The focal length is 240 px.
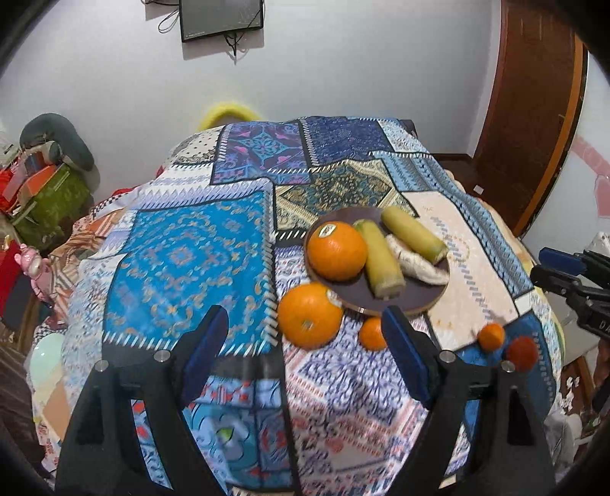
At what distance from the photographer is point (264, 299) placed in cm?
24.7

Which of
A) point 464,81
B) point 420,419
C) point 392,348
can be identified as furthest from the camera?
point 464,81

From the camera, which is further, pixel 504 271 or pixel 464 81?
pixel 464 81

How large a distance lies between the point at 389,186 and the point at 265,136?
31.1cm

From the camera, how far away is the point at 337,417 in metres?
0.171

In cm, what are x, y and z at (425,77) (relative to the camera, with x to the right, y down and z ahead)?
(82.5, -116.3, 114.6)

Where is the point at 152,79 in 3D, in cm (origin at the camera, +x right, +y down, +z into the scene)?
(-77.9, -84.8, 76.8)

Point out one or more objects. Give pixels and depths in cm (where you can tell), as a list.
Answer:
- wooden door (534, 114)
- small tangerine (371, 335): 21.0 cm
- screen (221, 16)
- cloth-covered table (190, 260): 27.8 cm
- pink toy (34, 267)
- dark round plate (354, 293): 25.2 cm

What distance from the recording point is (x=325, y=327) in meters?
0.202

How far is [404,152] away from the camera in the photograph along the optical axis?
1.646 feet

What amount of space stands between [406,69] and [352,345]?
1630 millimetres

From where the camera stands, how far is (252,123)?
1.778 ft

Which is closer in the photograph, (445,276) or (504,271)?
(445,276)

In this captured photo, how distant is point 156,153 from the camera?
1.072 meters

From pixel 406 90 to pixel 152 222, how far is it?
1624mm

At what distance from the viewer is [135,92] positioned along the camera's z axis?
774mm

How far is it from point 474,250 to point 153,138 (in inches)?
57.15

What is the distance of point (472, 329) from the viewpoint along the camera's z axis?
225 mm
